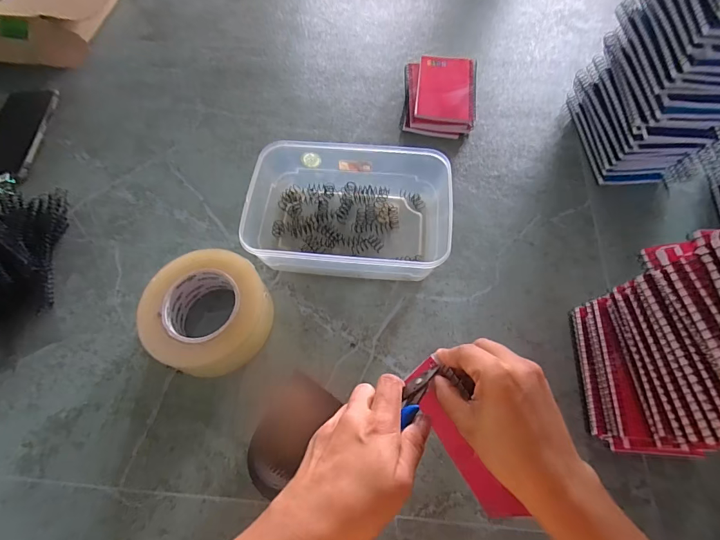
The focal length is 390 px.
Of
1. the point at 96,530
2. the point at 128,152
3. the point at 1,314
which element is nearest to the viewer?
the point at 96,530

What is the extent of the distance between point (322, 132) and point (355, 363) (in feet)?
1.18

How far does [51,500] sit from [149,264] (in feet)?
0.87

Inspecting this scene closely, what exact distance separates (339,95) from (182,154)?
0.866 feet

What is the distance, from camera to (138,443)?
0.40m

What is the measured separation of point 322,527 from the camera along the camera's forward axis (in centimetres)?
22.8

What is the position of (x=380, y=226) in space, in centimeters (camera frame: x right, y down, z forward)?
(2.6, -5.6, 49.4)

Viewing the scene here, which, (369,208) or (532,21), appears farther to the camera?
(532,21)

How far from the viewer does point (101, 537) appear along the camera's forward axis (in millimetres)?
365

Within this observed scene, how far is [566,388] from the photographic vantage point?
16.22 inches

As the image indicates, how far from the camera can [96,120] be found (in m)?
0.62

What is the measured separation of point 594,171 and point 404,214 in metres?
0.28

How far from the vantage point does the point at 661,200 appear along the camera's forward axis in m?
0.51

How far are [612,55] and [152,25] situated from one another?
0.79 m

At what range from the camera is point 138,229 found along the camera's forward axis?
527 mm

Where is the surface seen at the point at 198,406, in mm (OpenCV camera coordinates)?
(-175, 147, 415)

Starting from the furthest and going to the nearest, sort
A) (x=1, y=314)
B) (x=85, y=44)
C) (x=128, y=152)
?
(x=85, y=44) → (x=128, y=152) → (x=1, y=314)

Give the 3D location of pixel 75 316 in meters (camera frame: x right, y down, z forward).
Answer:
(-0.346, 0.056, 0.468)

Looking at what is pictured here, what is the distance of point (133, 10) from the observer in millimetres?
757

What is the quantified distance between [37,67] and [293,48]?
0.44 metres

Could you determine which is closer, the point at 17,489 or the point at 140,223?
the point at 17,489

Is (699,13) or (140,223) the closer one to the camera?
(699,13)

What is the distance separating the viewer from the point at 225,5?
76.5 centimetres
